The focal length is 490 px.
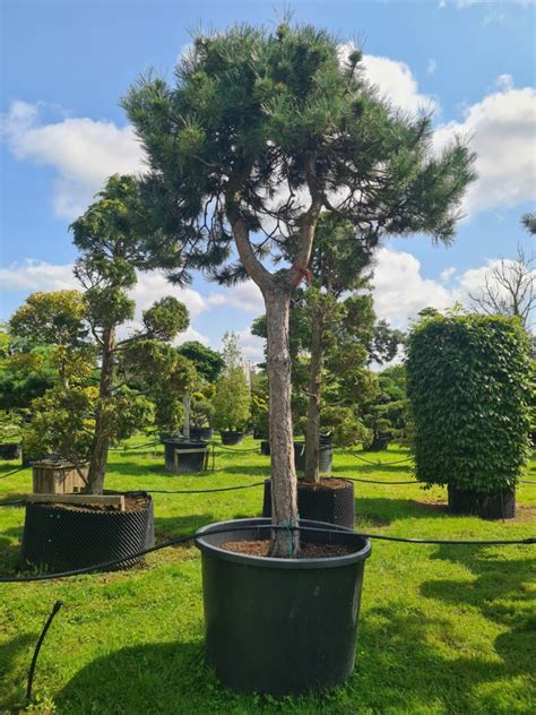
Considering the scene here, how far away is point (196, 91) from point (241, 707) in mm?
3029

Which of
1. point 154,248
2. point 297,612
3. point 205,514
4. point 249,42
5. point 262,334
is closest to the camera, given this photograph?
point 297,612

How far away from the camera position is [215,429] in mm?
17438

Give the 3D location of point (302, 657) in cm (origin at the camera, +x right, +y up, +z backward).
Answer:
(15, -134, -220)

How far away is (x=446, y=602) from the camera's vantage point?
10.9ft

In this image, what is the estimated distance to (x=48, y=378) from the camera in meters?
8.55

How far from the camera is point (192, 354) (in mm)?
29016

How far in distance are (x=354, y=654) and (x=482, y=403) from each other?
441cm

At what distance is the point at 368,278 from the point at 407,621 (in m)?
3.82

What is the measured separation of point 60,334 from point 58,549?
1903mm

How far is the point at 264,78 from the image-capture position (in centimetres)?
259

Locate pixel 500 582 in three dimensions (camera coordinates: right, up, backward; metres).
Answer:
(1.76, -1.70, -3.74)

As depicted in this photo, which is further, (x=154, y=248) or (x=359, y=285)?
(x=359, y=285)

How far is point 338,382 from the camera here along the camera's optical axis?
7027mm

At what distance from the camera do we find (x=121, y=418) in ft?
14.1

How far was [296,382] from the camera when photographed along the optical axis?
7.33 meters

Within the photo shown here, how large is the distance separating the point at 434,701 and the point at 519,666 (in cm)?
64

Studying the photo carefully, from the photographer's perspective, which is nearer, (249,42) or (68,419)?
(249,42)

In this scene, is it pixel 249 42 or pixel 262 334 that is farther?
pixel 262 334

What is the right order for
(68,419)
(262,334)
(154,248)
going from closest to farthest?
1. (154,248)
2. (68,419)
3. (262,334)

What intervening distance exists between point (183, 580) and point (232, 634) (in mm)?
1441

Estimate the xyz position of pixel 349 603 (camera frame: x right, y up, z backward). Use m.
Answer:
(0.38, -1.15, -2.30)

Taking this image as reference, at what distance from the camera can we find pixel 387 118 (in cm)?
291
